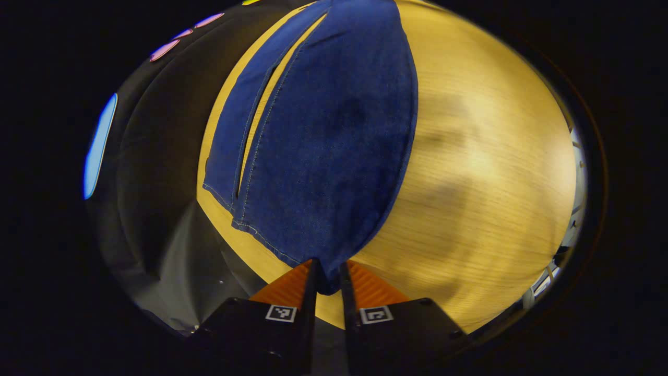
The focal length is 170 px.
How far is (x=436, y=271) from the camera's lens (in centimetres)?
8.9

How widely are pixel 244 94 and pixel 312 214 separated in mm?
259

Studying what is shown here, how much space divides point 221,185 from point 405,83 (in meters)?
0.301

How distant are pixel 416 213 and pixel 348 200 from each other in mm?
47

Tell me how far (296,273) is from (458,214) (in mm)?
117

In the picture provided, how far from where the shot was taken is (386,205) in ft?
0.345

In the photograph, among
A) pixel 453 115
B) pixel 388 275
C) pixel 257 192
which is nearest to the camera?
pixel 453 115

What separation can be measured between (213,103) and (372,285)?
61.9 cm

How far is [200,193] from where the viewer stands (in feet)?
1.204

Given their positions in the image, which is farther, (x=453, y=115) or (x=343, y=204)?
(x=343, y=204)

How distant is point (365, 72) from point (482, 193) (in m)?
0.129

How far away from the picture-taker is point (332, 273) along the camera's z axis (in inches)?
4.96

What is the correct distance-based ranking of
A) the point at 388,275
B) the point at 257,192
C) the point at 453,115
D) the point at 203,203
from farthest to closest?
the point at 203,203 → the point at 257,192 → the point at 388,275 → the point at 453,115

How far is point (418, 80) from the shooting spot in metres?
0.084

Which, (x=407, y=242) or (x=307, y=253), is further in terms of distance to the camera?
(x=307, y=253)

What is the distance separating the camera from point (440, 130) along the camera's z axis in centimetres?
8.4

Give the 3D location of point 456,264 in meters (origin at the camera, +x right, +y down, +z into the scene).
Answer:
(0.079, 0.055, 0.081)

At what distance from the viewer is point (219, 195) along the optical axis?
0.815 ft

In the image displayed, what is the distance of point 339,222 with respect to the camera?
124 millimetres

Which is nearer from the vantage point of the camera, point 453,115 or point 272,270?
point 453,115

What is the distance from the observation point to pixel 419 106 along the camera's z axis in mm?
88

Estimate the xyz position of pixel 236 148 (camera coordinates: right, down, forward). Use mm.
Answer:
(-148, -72, 209)

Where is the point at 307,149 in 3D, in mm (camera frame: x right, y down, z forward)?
(-25, -40, 136)
